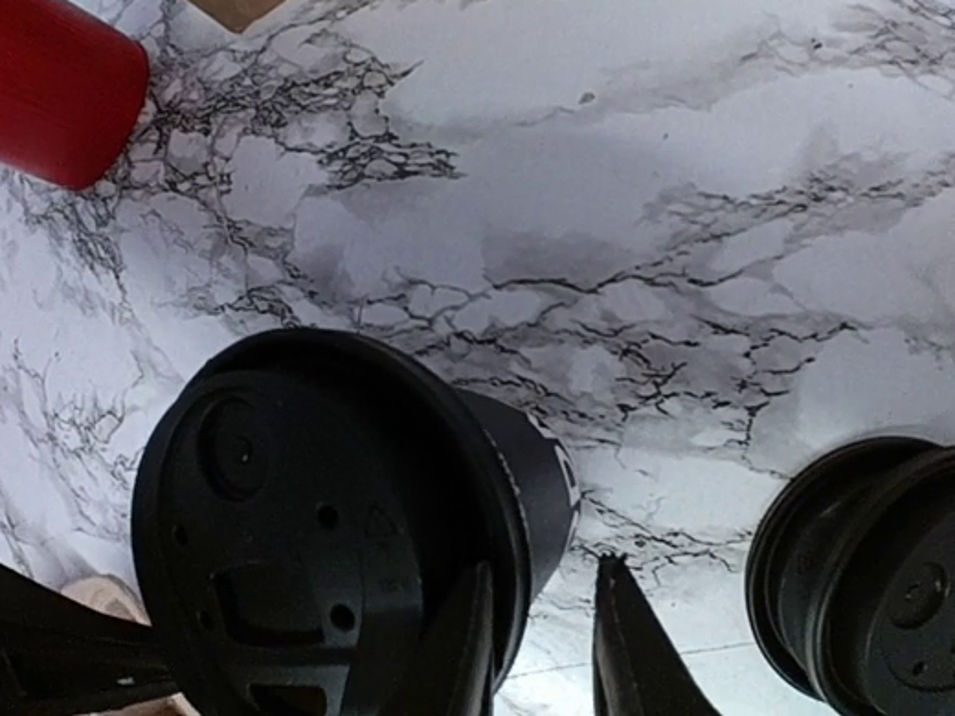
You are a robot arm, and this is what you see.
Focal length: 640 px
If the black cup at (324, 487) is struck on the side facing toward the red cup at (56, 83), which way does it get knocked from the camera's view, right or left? right
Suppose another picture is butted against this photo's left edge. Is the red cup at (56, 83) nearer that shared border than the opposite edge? yes
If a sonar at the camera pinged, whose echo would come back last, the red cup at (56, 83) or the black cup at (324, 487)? the red cup
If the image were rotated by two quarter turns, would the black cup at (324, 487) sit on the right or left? right
